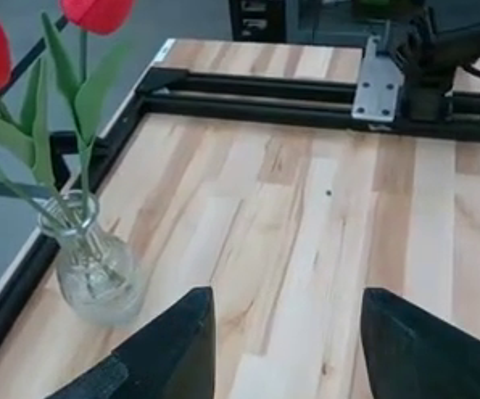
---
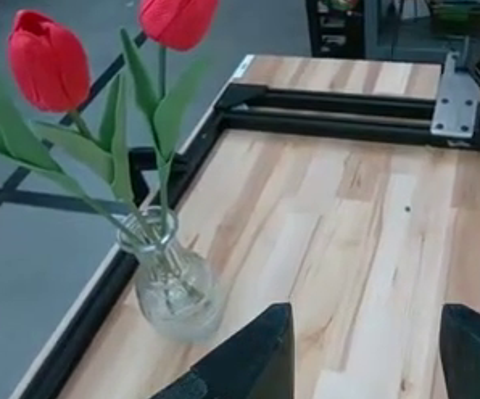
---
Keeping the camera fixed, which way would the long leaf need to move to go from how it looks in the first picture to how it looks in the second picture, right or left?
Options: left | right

right

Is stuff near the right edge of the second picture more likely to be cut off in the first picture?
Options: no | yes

no

